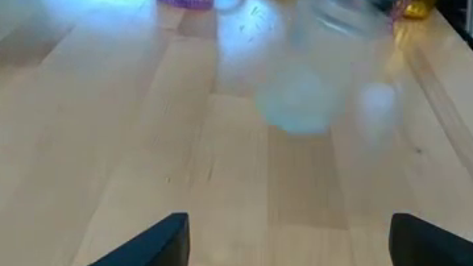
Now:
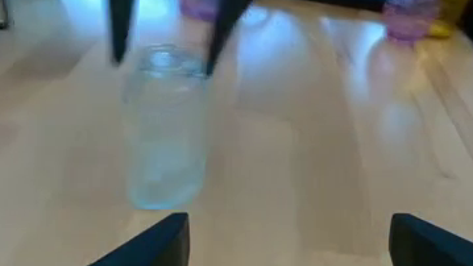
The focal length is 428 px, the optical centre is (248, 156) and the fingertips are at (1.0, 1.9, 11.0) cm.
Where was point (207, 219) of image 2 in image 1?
[180, 197]
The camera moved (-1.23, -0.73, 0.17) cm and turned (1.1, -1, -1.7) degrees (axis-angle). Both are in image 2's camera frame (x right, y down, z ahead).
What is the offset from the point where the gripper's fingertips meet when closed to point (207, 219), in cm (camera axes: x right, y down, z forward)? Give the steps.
Same point in image 1: (180, 197)
Lens distortion: small
With the camera's turn undone = (180, 197) rotated by (-1.1, 1, 1.7) degrees = (186, 203)
Shift in x = 186 - 207 = -21 px
Pixels from centre = 186 - 248 = -62 px
Depth = (focal length * move right - pixels from centre * move ahead) / shift = (428 * (-1.23) - (-62) * 0.17) / (-21) = (-526.44 - (-10.54)) / (-21) = -515.9 / (-21) = 24.6 cm
Right of the camera = (x - centre x) * depth / focal length = (207 - 248) * 24.6 / 428 = -2.4 cm
Down from the camera = (y - centre y) * depth / focal length = (219 - 156) * 24.6 / 428 = 3.6 cm
From the fingertips = (right, down, depth) - fingertips = (-2.4, 3.6, 24.6) - (1.0, 1.9, 11.0) = (-3.4, 1.7, 13.6) cm
Between the fingers? no
